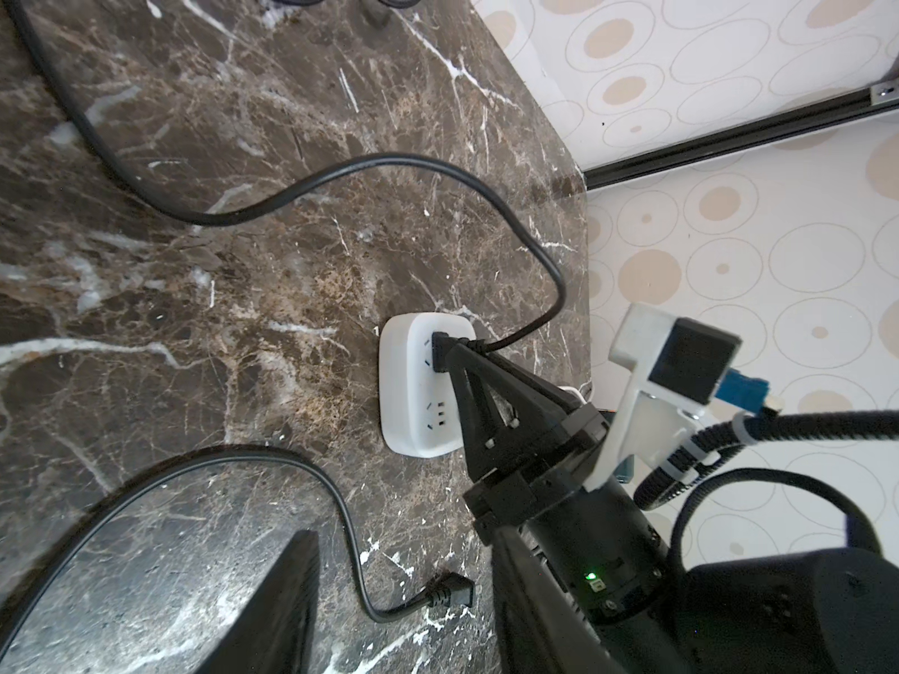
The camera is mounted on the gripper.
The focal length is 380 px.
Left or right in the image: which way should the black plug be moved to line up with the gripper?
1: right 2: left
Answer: 2: left
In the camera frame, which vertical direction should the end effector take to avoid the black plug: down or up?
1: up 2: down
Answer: 1: up
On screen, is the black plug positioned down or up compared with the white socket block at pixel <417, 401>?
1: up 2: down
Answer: 2: down
